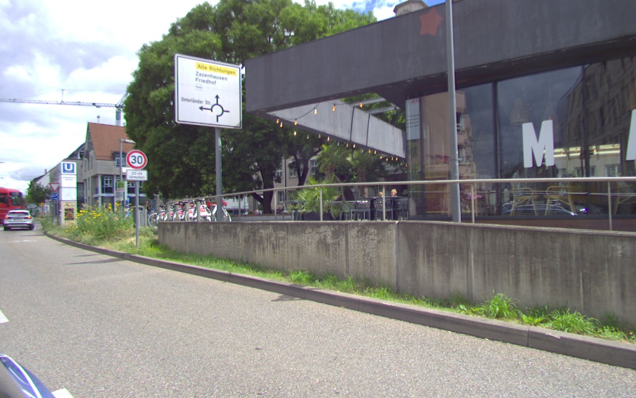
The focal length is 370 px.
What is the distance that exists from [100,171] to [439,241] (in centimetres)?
6972

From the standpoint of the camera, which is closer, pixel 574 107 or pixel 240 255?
pixel 240 255

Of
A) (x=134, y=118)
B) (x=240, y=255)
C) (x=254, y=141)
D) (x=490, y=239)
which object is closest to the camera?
(x=490, y=239)

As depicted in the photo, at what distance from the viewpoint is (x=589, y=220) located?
6.59 m

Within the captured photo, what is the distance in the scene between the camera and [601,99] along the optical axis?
883cm

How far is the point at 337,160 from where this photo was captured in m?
15.0

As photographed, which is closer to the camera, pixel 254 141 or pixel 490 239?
pixel 490 239

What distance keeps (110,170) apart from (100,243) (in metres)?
58.2

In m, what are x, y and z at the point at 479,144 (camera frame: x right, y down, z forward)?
(4.85, -1.59, 11.05)

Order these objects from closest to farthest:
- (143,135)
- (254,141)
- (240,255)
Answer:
(240,255) → (254,141) → (143,135)

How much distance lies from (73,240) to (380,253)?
50.7ft

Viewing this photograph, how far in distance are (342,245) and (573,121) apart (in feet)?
27.5

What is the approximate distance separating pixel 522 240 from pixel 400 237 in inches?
64.9

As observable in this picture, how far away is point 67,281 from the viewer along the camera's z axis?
307 inches

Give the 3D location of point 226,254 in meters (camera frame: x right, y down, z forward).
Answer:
(-2.17, 1.28, 8.99)

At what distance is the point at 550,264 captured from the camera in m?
4.05

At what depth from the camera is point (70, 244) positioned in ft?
50.6

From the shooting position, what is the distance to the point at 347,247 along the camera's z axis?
241 inches

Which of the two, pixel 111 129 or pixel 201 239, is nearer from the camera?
pixel 201 239

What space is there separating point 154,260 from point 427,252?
700 cm

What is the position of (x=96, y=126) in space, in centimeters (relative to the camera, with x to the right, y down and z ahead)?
(-4021, -1265, 6905)

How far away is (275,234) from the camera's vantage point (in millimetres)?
7611

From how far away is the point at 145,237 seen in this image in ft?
42.0
